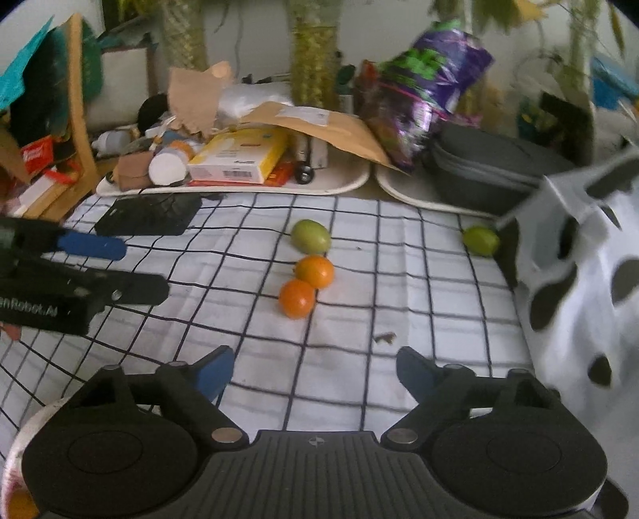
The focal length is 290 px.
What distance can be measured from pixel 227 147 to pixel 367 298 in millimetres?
288

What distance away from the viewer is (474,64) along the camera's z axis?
0.26 m

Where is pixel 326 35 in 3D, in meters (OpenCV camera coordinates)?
(0.015, -0.346, 0.324)

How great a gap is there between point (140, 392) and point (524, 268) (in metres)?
0.29

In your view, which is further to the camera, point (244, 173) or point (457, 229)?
point (244, 173)

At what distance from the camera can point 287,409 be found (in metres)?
0.18

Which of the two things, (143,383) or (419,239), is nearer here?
(143,383)

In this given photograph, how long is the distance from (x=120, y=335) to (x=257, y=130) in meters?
0.33

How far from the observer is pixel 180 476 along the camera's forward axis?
41 mm

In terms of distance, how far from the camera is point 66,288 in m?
0.10

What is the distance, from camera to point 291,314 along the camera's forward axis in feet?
0.73

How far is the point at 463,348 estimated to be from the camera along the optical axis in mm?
200

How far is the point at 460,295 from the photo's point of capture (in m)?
0.23

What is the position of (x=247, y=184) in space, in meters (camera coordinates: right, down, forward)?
(-0.084, -0.117, 0.355)

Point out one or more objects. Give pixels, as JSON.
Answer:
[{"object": "white bowl", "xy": [16, 459]}]

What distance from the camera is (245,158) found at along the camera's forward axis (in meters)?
0.35

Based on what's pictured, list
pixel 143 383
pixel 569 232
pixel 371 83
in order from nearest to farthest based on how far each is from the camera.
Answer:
pixel 143 383 < pixel 569 232 < pixel 371 83
